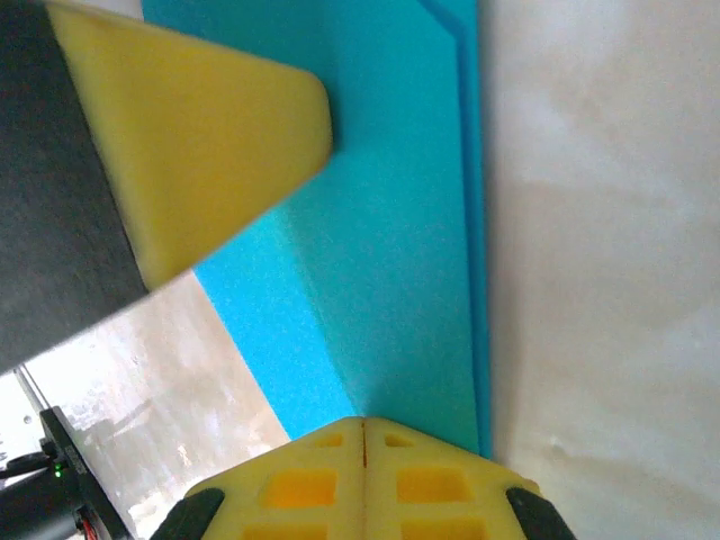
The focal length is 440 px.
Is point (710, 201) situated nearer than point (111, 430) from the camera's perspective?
Yes

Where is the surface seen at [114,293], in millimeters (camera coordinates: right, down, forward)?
(-33, 2, 60)

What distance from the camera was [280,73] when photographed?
0.215 ft

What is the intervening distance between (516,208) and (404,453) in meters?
0.04

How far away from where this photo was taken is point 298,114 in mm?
70

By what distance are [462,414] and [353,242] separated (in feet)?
0.12

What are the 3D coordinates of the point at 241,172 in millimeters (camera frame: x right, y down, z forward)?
(-17, -15, 64)

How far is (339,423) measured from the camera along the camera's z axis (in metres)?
0.09

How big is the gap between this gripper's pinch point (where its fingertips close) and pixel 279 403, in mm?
33

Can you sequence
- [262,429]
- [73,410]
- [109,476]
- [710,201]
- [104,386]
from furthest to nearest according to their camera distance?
1. [73,410]
2. [109,476]
3. [104,386]
4. [262,429]
5. [710,201]

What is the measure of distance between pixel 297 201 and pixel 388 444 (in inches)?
1.97

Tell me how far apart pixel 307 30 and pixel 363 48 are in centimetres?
1.3

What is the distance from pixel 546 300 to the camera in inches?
2.42

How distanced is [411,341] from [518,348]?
1.9cm

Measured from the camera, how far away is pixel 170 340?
163 mm

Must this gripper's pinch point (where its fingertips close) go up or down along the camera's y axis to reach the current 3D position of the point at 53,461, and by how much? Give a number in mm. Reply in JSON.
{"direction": "down", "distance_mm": 134}

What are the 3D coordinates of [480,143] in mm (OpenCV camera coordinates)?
(17, -18, 62)

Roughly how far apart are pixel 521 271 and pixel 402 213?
21 millimetres

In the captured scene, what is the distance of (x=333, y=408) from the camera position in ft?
0.33

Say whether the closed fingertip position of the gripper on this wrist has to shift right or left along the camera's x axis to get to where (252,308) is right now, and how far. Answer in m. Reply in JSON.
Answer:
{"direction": "left", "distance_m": 0.029}

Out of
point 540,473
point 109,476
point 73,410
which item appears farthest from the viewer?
point 73,410

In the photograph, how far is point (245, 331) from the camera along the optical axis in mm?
121

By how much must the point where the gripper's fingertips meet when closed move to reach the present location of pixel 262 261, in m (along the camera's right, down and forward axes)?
(-0.024, -0.038, 0.012)

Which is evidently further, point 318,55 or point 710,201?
point 318,55

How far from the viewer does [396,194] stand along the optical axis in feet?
0.23

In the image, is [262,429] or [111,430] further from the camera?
[111,430]

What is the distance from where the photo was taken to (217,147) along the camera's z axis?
0.197ft
